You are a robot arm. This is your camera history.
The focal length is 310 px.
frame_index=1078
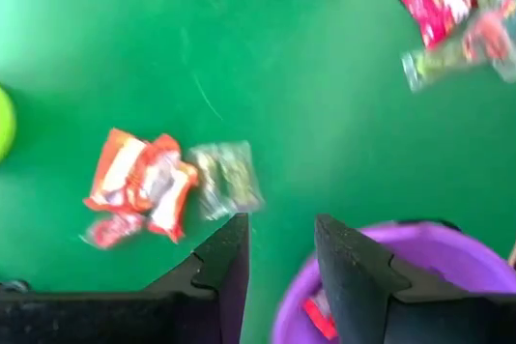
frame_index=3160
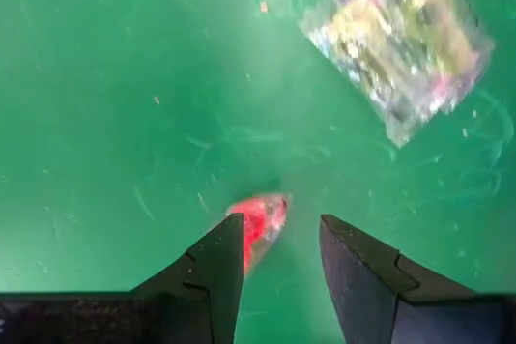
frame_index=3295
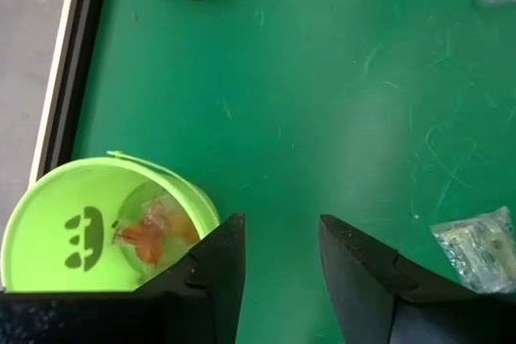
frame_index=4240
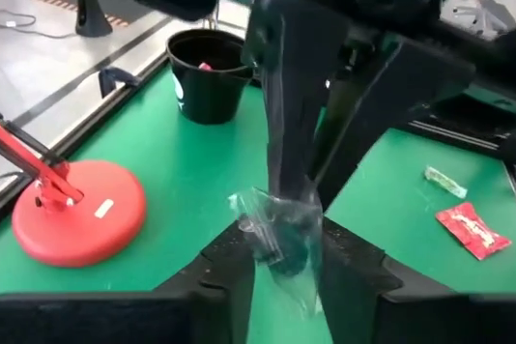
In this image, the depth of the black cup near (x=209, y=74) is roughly 476 mm.
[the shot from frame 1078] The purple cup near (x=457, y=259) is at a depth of 198 mm.
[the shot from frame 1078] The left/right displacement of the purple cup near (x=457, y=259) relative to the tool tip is 119 mm right.
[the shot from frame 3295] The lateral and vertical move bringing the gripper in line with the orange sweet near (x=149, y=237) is 110 mm left and 102 mm down.
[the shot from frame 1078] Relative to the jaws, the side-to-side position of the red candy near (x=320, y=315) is 50 mm right.
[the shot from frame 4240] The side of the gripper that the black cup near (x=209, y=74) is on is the left.
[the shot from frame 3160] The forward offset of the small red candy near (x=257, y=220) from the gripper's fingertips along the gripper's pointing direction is 37 mm.
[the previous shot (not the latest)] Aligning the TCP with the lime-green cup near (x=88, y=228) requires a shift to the left.
